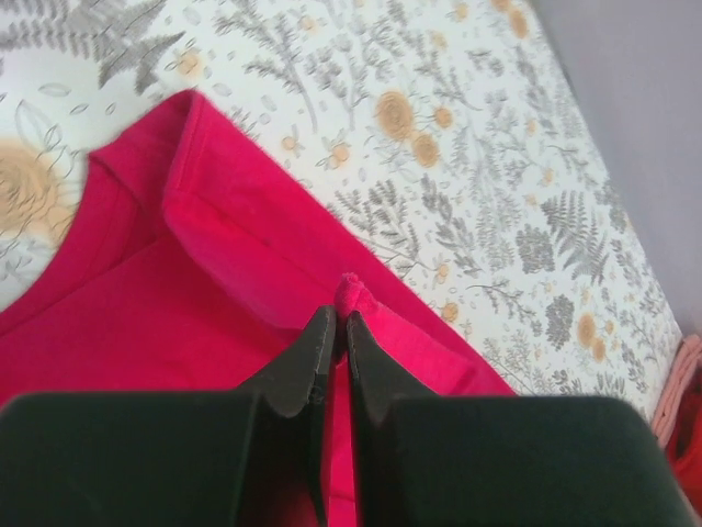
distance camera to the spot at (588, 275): 51.3 cm
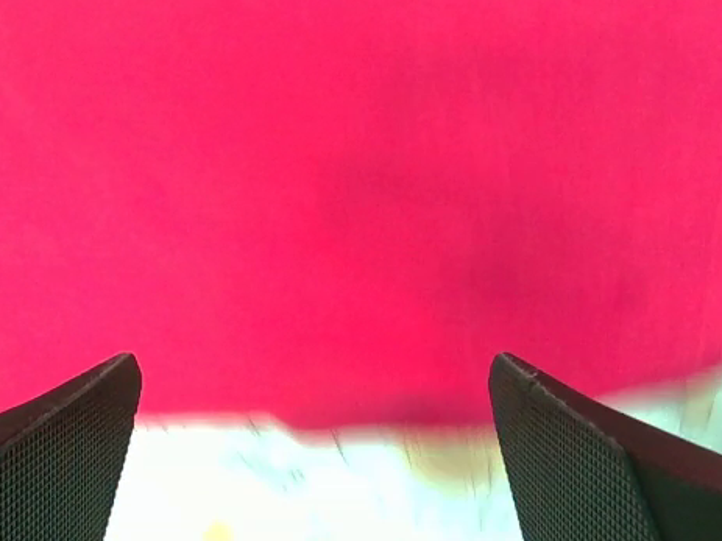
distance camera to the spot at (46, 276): 28.3 cm
